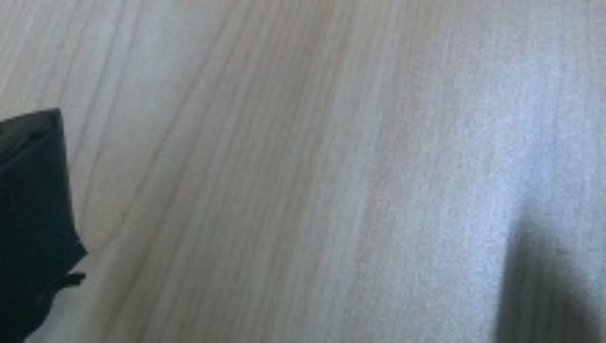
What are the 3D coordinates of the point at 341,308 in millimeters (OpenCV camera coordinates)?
(7, 24, 108)

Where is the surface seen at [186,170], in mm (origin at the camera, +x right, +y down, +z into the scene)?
(-22, 0, 115)

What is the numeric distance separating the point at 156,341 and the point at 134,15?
0.221 feet

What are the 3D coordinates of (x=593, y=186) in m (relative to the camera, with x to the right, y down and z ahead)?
(0.056, 0.003, 0.116)

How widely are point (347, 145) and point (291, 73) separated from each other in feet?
0.063

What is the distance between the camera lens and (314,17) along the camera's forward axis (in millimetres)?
127

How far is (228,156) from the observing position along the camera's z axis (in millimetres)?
116

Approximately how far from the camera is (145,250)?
0.110 metres

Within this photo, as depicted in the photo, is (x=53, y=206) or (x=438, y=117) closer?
(x=53, y=206)

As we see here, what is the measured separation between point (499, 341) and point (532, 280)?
0.042 ft

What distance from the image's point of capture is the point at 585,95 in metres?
0.123

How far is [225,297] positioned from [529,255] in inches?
2.18

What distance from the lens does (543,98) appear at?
0.401 ft

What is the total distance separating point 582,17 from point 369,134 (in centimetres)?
5.5

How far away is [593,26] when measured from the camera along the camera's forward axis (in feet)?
0.421

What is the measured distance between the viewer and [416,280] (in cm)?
11.0

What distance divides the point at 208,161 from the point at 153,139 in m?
0.012

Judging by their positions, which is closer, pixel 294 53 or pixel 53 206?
pixel 53 206

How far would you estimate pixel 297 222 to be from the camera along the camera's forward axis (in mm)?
113

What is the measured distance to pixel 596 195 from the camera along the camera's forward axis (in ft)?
0.380

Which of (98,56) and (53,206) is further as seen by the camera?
(98,56)
